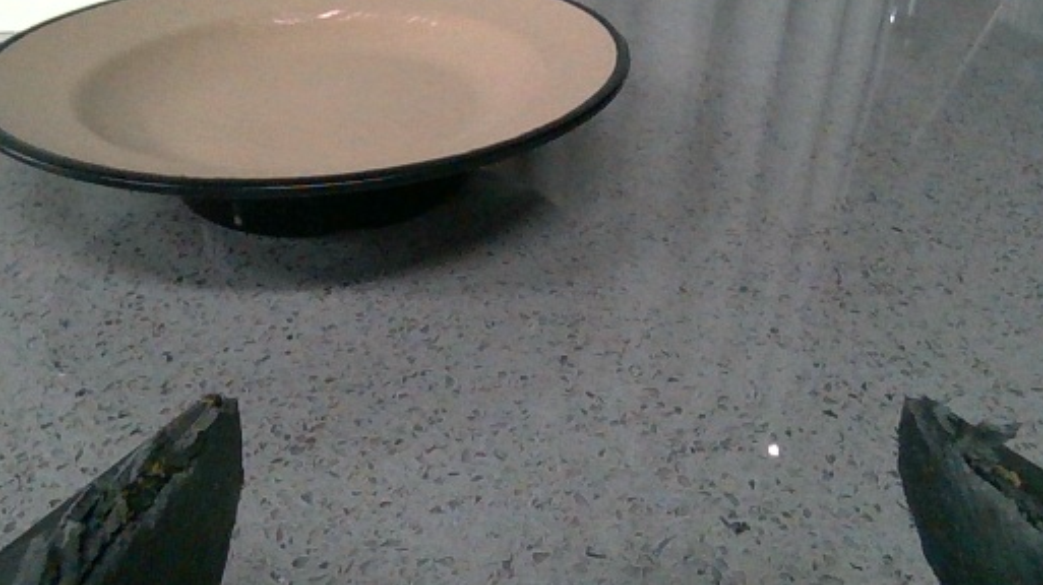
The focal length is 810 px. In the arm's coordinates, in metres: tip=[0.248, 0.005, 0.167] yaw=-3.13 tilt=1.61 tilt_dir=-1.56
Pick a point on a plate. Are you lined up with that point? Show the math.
Plate: pixel (295, 78)
Going straight down, the gripper lands: below the picture
Offset right in the picture ≈ -0.091 m
Offset up in the picture ≈ 0.257 m
Picture right, in the arm's axes = (cos(yaw), sin(yaw)) = (cos(-3.13), sin(-3.13)) = (-1.000, -0.012)
Picture up, in the arm's axes = (-sin(yaw), cos(yaw)) = (0.012, -1.000)
Move = offset right · picture right + offset up · picture up = -0.091 · (-1.000, -0.012) + 0.257 · (0.012, -1.000) = (0.094, -0.256) m
Goal = tip + move = (0.248, 0.005) + (0.094, -0.256) = (0.342, -0.251) m
Length of the move = √(0.094² + (-0.256)²) = 0.273 m
Lined up (within 0.02 m)? 0.273 ≥ 0.02, so no
